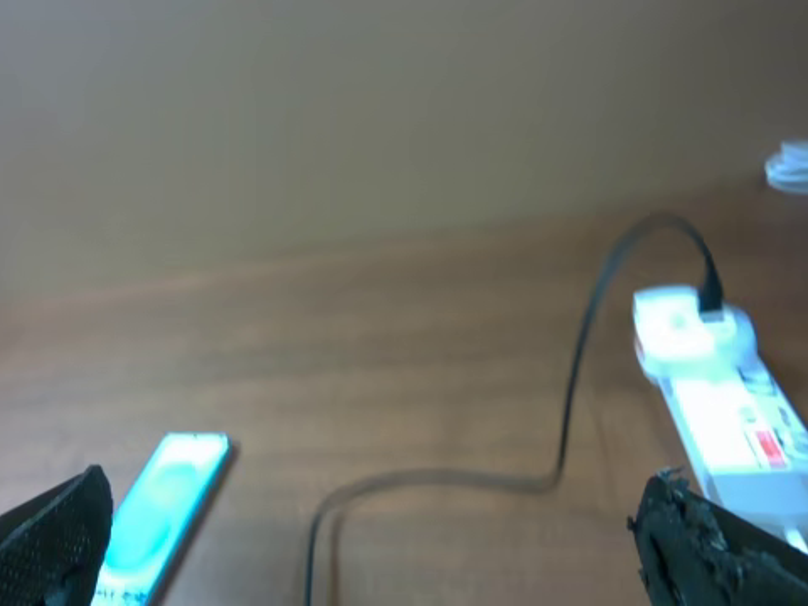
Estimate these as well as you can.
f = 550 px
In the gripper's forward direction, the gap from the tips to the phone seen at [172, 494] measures 24.5 centimeters.
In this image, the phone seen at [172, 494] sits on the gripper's left.
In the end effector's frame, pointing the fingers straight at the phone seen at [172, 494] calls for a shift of 15.7 centimeters left and 23.6 centimeters down.
